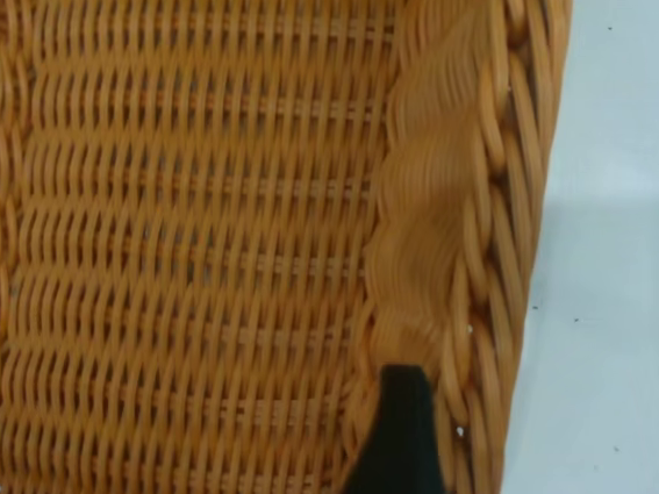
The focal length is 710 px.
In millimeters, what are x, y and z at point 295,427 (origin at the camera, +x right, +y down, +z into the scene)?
(-10, 55, 217)

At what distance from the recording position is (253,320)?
21.9cm

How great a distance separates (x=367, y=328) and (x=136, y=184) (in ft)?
0.282

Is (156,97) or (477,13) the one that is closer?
(477,13)

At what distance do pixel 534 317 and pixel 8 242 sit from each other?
0.559 ft

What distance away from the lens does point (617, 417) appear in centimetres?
20.5

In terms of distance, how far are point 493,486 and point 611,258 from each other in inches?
3.82

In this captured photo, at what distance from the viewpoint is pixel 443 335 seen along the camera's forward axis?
0.464ft

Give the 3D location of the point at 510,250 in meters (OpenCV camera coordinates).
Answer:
(0.034, 0.001, 0.135)

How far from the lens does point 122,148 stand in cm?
22.8

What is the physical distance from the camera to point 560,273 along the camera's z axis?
0.683 ft

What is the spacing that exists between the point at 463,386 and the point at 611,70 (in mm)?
119

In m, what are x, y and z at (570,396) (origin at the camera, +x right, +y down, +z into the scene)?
(0.070, 0.044, 0.208)

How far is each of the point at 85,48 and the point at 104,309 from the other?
0.084 metres

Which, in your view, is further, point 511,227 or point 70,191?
point 70,191

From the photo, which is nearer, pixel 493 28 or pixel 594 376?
pixel 493 28

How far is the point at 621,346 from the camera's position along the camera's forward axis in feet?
0.673

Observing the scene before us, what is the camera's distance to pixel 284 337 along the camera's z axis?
218 millimetres

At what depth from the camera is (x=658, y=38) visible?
20.5cm

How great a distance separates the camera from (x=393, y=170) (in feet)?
0.664

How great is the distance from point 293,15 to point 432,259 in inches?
3.96
